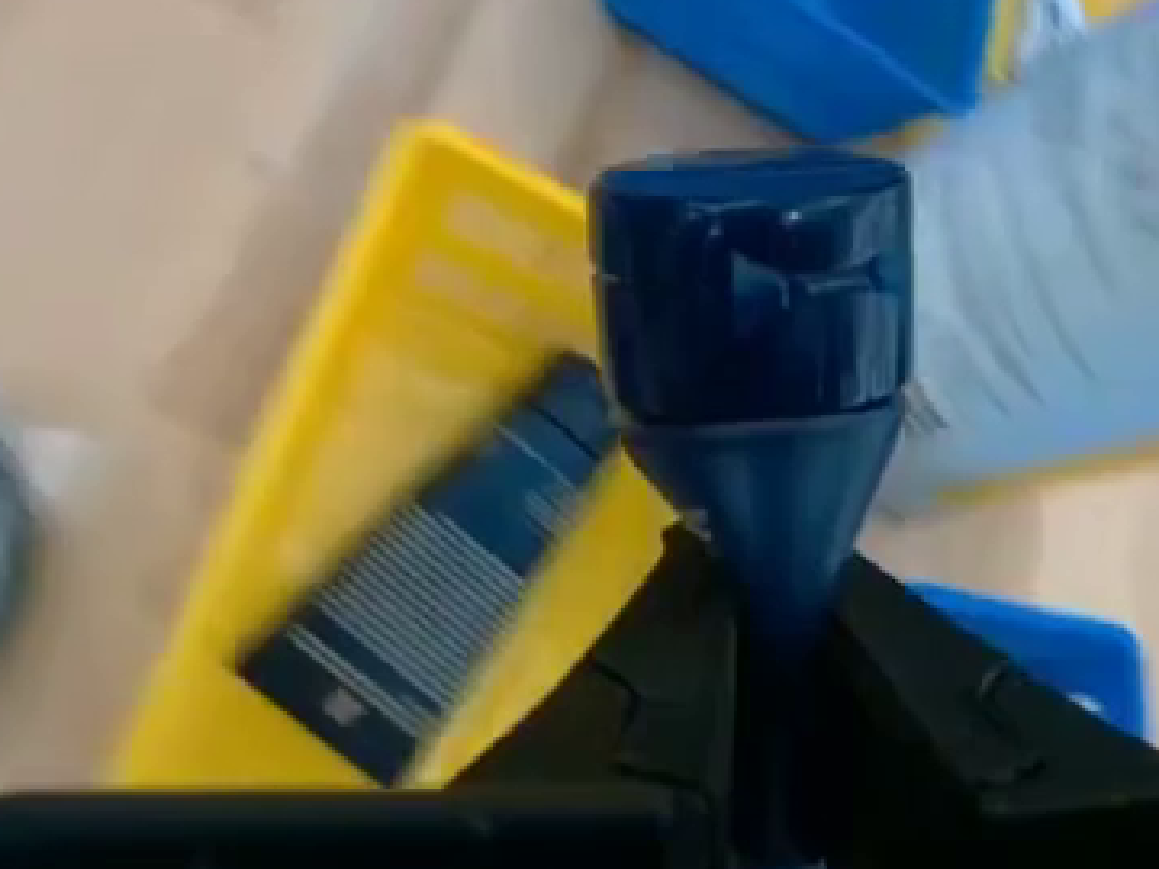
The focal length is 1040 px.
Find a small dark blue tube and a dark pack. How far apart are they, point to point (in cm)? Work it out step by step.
Small dark blue tube: pixel (751, 342), depth ≈ 8.2 cm
Dark pack: pixel (439, 584), depth ≈ 22.9 cm
Offset in the image plane ≈ 7.1 cm
Depth offset = 22.9 - 8.2 = 14.7 cm
Total distance = √(offset in the image plane² + depth offset²) = √(7.1² + 14.7²) = 16.3 cm
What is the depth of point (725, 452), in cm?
8.5
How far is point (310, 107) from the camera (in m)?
0.261
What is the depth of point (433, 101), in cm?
27.8
